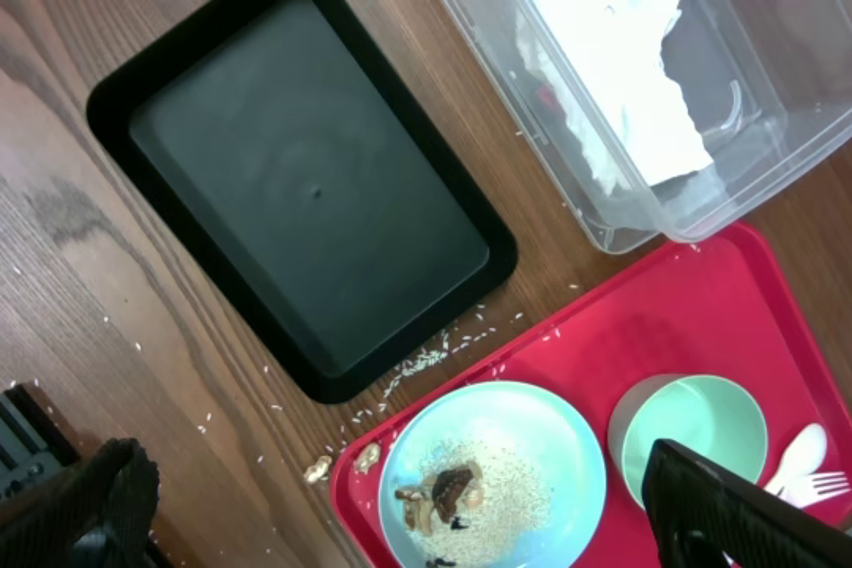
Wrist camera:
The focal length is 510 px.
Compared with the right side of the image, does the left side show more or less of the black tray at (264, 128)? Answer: more
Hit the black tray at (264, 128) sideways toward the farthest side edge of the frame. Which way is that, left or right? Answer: right
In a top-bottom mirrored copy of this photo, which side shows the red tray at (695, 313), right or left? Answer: right
